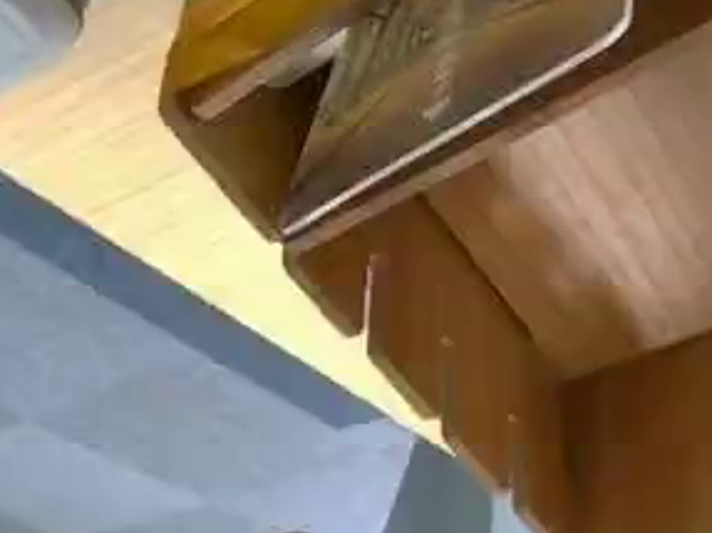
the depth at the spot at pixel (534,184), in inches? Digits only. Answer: 9.4
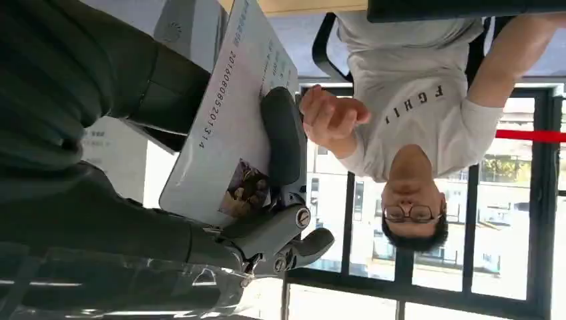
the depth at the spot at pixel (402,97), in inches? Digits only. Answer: 31.1
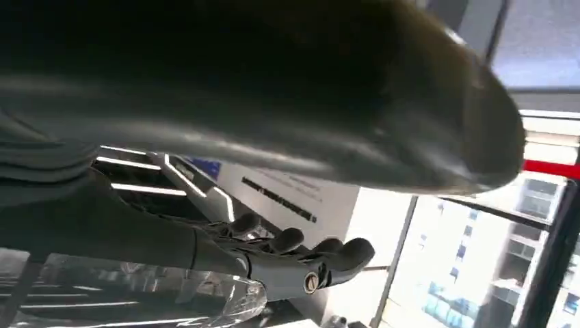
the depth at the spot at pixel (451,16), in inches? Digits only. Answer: 38.9
